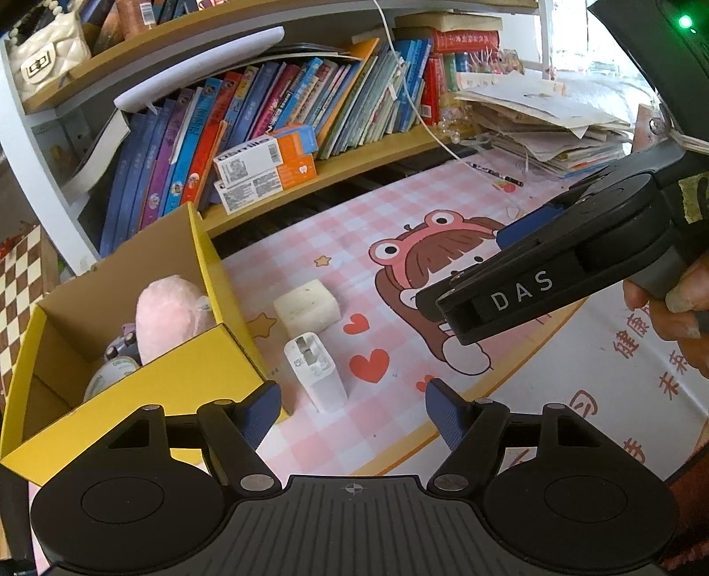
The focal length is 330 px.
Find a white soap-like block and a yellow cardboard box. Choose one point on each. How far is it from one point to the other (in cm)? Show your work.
White soap-like block: at (309, 309), depth ≈ 29.3 cm
Yellow cardboard box: at (97, 301), depth ≈ 29.5 cm
Difference across the image ≈ 25.6 cm
Depth difference = 29.5 − 29.3 = 0.2 cm
Straight-line distance = √(difference across the image² + depth difference²) = √(25.6² + 0.2²) = 25.6 cm
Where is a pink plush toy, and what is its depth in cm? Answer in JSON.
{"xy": [173, 310], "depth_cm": 22.3}
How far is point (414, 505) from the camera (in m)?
0.054
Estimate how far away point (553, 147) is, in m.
0.407
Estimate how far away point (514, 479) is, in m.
0.057
